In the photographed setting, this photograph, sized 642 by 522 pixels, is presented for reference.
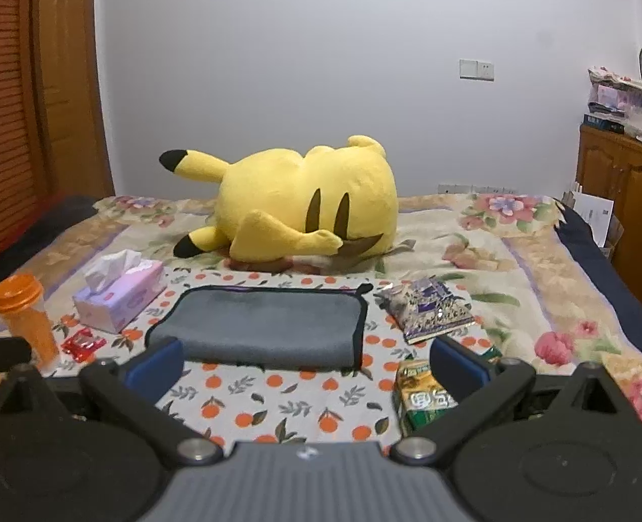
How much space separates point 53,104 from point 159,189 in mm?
806

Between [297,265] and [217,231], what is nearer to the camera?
[297,265]

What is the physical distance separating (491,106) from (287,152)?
4.222 feet

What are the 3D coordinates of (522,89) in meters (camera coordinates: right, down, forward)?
(0.993, -0.824, 1.488)

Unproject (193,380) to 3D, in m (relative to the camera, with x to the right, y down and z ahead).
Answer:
(-0.163, 0.155, 0.445)

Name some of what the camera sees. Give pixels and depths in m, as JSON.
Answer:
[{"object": "red wrapper", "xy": [80, 345], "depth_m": 0.479}]

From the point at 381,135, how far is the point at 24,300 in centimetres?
162.9

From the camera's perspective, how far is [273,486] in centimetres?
4.8

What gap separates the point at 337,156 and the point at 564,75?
1.529 metres

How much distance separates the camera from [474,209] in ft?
3.229

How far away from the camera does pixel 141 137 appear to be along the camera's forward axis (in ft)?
6.052

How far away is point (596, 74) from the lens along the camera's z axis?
129.3 cm

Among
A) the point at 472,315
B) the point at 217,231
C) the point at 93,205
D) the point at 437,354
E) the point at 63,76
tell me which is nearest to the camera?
the point at 437,354

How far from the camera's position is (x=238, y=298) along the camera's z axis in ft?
2.012

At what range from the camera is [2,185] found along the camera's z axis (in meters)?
0.726

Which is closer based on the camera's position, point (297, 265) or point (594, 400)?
point (594, 400)

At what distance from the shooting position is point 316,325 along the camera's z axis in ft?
1.756

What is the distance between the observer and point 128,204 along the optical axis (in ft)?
3.499
